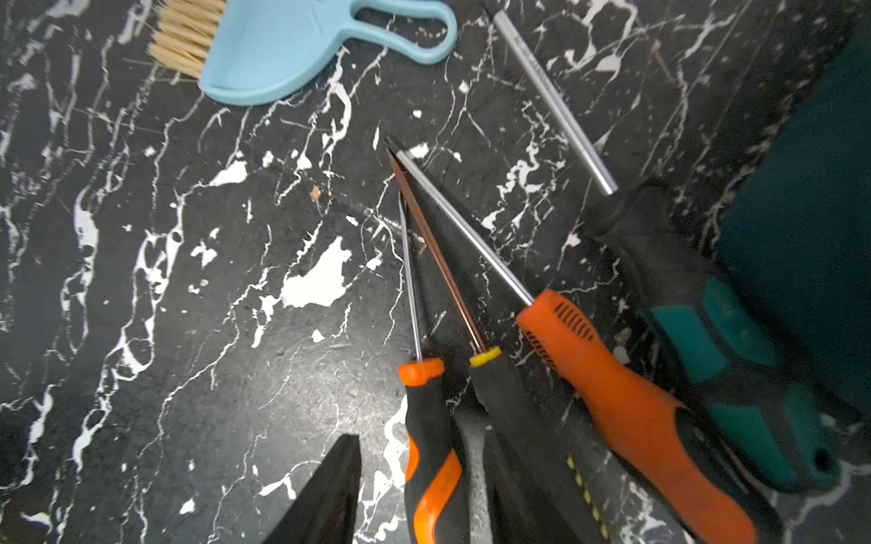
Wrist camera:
In pixel coordinates with the origin at the top-left and y increasing downward, which has the smaller y value: the blue dustpan at (x=276, y=42) or the orange-handled screwdriver at (x=648, y=427)?
Answer: the blue dustpan
Consider two claims. First: the blue dustpan at (x=276, y=42) is farther from the lens than the orange-handled screwdriver at (x=648, y=427). Second: the orange-handled screwdriver at (x=648, y=427) is farther from the lens than the blue dustpan at (x=276, y=42). Which one is wrong, the second claim or the first claim?
Answer: the second claim
Should I tell a person facing the camera to turn to their left from the orange-handled screwdriver at (x=648, y=427) to find the blue dustpan at (x=276, y=42)?
Answer: no
If the picture were mirrored top-to-bottom, would the orange-handled screwdriver at (x=648, y=427) then sit nearer the bottom edge than the blue dustpan at (x=276, y=42)?
Answer: no
Poking the orange-handled screwdriver at (x=648, y=427) so it drifts away from the blue dustpan at (x=276, y=42): left or right side, as the camera sees it?
Answer: left
